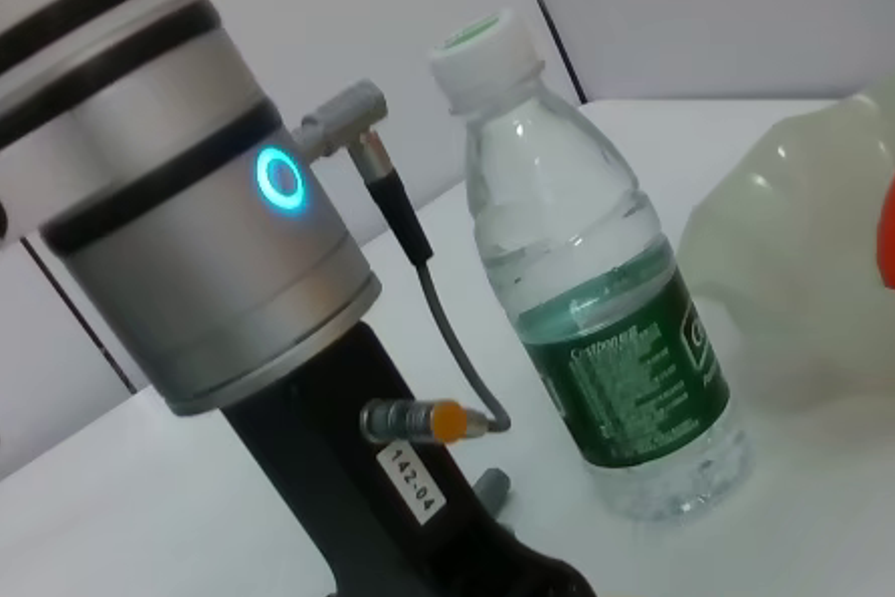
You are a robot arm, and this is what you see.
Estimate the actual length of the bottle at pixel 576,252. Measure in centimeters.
17.9 cm.
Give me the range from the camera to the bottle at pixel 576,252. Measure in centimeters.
38.9 cm.
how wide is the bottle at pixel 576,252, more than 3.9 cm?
Yep.
